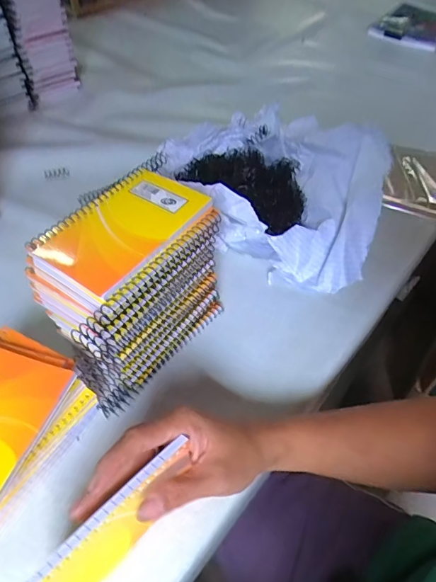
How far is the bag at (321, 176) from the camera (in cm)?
49.4
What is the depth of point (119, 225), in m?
0.33
